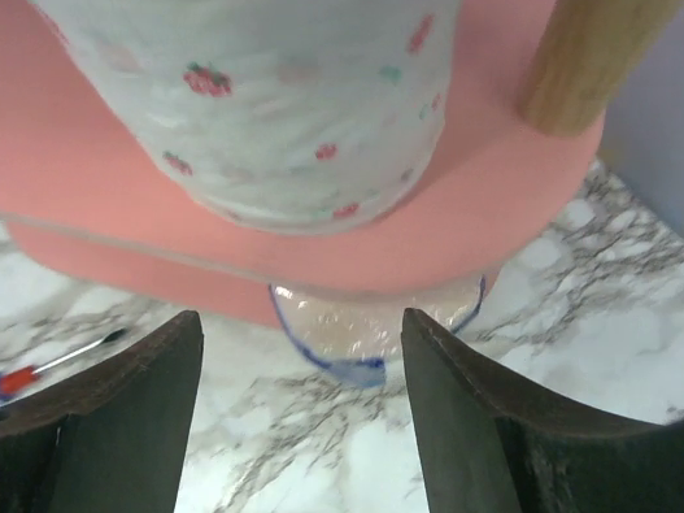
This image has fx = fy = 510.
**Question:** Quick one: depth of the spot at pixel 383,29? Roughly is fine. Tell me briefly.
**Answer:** The spot at pixel 383,29 sits about 10 centimetres away.

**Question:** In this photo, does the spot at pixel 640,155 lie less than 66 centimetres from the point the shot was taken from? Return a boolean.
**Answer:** true

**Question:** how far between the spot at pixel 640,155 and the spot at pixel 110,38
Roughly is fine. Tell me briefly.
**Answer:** Best guess: 41 centimetres.

